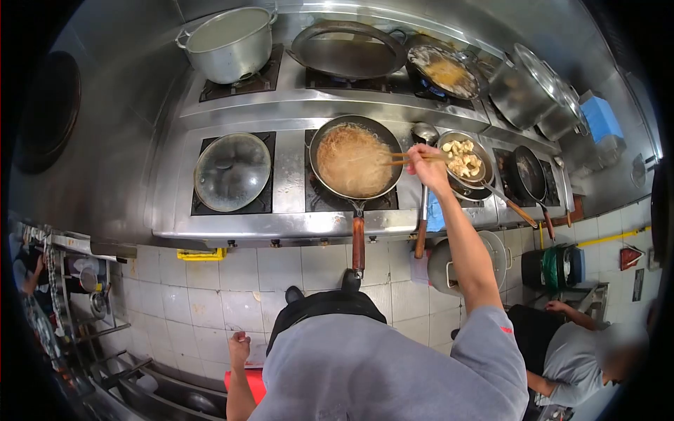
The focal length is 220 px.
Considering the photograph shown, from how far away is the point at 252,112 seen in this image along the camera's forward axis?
718 millimetres

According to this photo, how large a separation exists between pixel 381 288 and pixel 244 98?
1.335 m

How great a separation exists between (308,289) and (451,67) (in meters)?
1.452

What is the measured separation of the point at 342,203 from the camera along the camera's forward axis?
2.178 ft

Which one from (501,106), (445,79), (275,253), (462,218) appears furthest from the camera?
(275,253)

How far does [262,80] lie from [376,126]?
1.440ft

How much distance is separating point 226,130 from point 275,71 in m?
0.296

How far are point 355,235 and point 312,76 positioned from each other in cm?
54.4

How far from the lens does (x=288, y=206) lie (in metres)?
0.660

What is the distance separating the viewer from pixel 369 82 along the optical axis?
2.211ft

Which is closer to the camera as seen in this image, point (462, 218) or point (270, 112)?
point (462, 218)

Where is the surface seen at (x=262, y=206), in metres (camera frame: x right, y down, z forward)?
(-0.240, -0.017, 0.640)

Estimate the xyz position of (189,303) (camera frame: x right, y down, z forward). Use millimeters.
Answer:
(-1063, 644, 1150)

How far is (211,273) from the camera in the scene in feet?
4.101

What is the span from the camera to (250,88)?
663mm

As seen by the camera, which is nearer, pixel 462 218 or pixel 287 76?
pixel 462 218

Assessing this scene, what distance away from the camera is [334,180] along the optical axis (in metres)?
0.648

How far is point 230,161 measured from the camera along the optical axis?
25.02 inches

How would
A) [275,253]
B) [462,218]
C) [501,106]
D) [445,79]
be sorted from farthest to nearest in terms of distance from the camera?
[275,253] > [501,106] > [445,79] > [462,218]

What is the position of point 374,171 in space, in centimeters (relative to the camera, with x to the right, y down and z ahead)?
(10.9, -12.6, 66.0)

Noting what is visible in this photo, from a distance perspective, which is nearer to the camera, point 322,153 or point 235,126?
point 322,153

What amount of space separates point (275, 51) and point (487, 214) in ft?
3.619

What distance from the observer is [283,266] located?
4.407 feet
